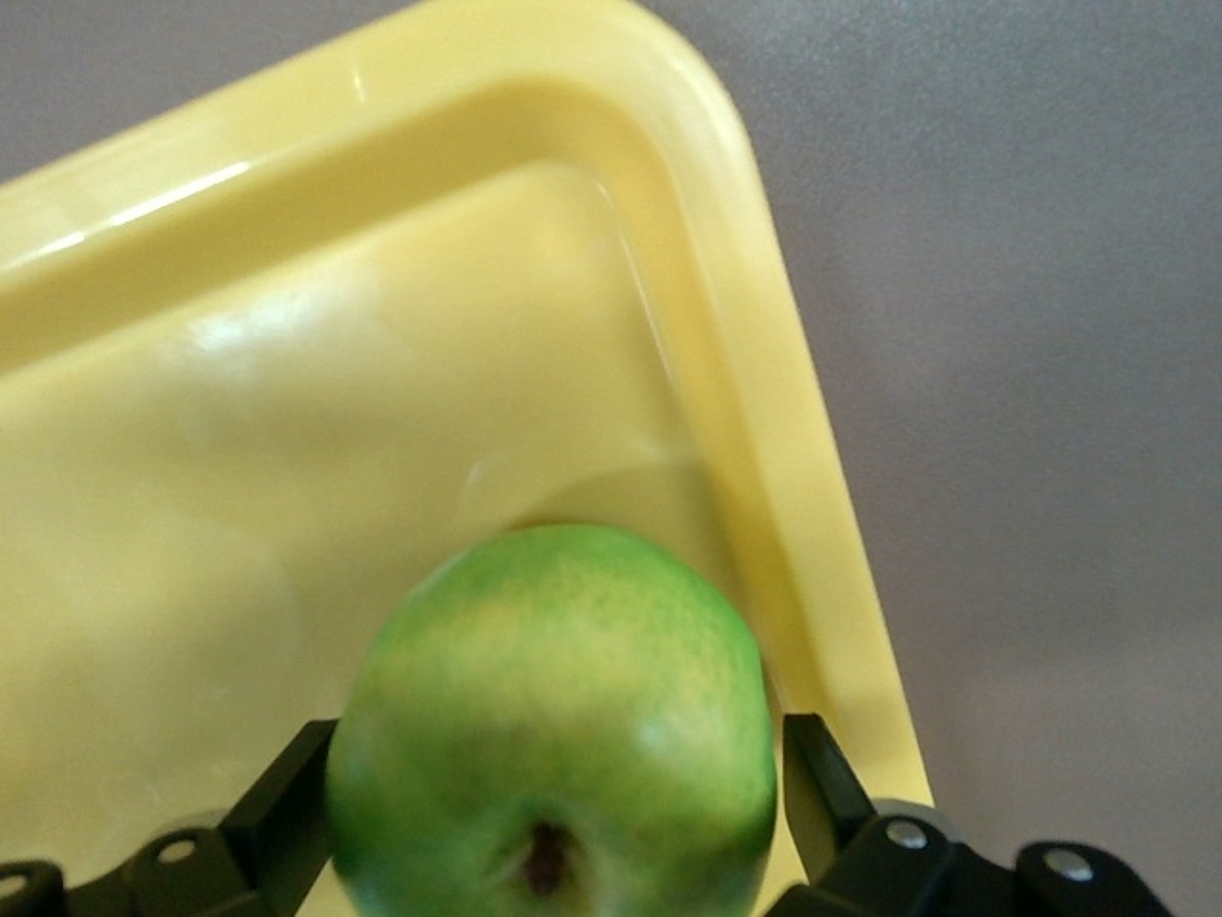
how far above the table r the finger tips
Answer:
2cm
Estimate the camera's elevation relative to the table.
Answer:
16cm
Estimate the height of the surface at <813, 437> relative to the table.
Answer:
3cm
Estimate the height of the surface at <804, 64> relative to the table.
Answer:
0cm
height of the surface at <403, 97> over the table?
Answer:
3cm
